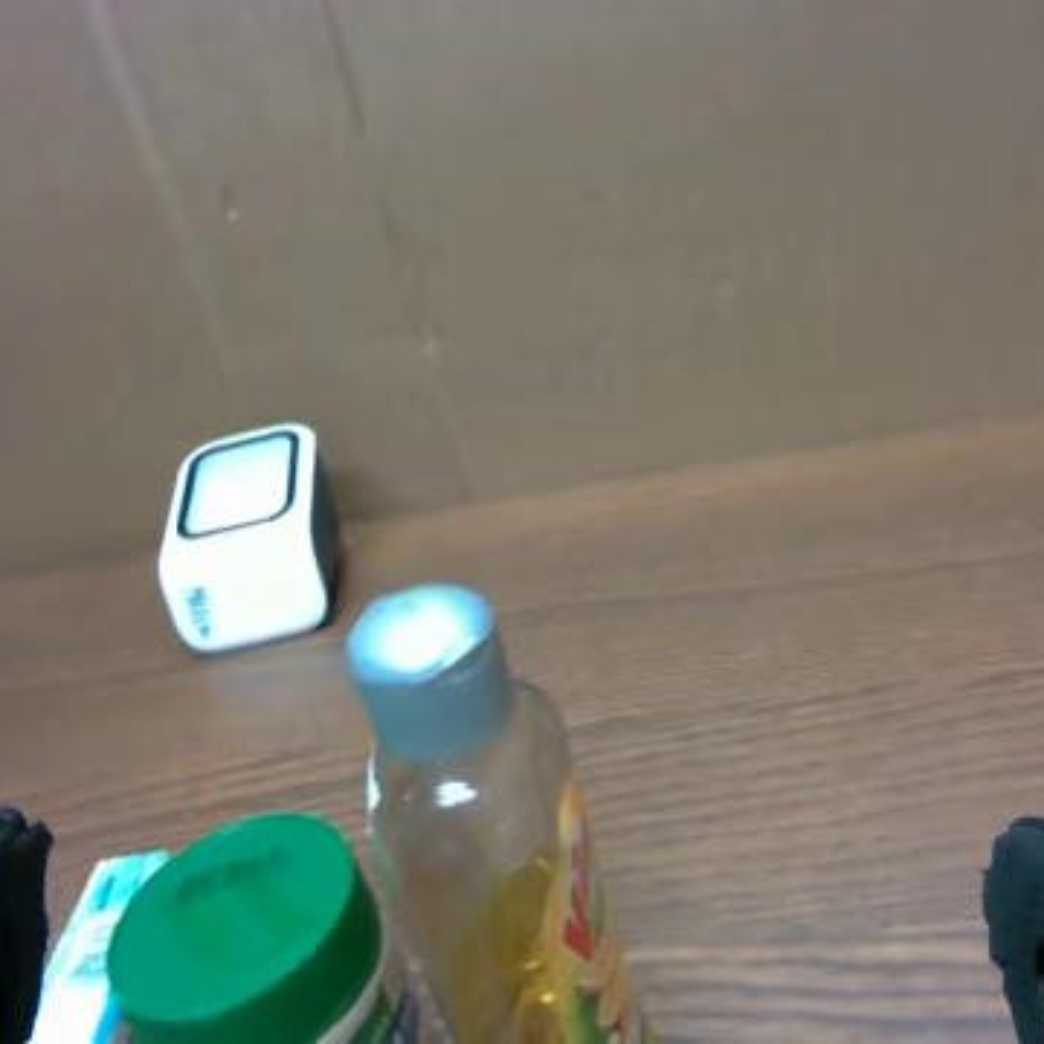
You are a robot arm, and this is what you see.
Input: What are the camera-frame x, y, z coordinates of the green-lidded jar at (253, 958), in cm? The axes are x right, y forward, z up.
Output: (-7.0, 22.8, -10.7)
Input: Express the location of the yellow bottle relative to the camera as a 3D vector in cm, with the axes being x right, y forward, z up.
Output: (-1.1, 19.4, -7.2)
